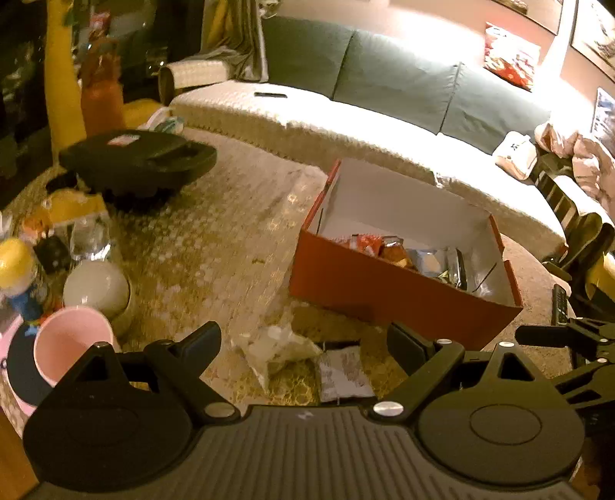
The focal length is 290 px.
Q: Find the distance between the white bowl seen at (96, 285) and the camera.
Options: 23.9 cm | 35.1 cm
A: 23.9 cm
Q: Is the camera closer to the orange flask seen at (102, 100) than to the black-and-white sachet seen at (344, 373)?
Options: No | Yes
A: No
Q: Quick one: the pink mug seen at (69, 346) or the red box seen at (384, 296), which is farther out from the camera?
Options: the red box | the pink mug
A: the red box
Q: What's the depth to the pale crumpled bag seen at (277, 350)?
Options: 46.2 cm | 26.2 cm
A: 26.2 cm
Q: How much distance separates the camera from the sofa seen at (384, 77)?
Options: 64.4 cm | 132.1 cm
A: 132.1 cm
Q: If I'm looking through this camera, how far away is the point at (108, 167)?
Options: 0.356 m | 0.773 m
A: 0.356 m
